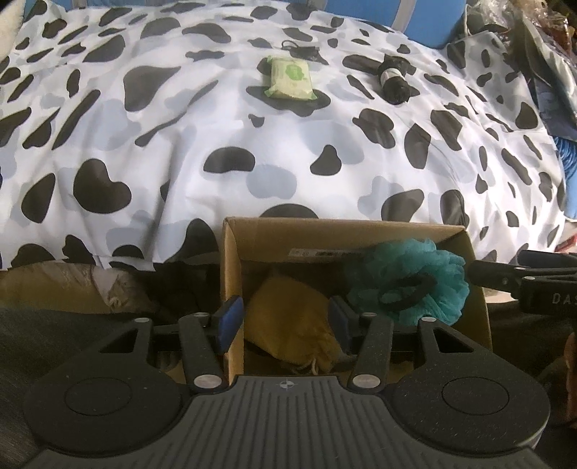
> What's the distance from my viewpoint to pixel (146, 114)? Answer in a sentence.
Relative to the camera, pixel (146, 114) sits at a depth of 0.254 m.
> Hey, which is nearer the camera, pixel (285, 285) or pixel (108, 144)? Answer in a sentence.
Of pixel (285, 285) and pixel (108, 144), the shallower in depth is pixel (108, 144).
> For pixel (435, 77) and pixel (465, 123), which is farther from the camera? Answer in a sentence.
Checking pixel (435, 77) against pixel (465, 123), the farther from the camera turns out to be pixel (435, 77).
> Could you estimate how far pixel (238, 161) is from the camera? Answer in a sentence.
Pixel (238, 161) lies at roughly 0.253 m from the camera.
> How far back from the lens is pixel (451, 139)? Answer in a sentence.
Looking through the camera, pixel (451, 139) is about 0.338 m away.
